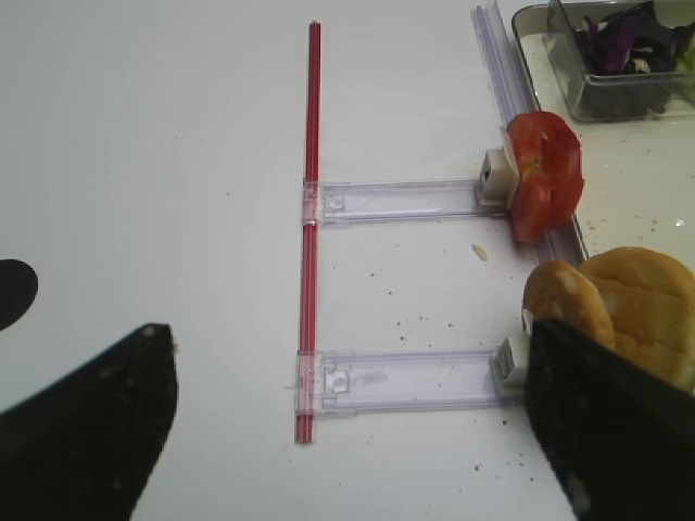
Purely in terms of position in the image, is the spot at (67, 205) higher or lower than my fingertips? higher
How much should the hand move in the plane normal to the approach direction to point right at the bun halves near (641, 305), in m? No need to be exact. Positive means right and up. +0.15, -0.06
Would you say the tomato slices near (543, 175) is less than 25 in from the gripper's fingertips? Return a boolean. true
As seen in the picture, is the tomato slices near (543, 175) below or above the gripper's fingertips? above
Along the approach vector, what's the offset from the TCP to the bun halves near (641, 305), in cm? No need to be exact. 13
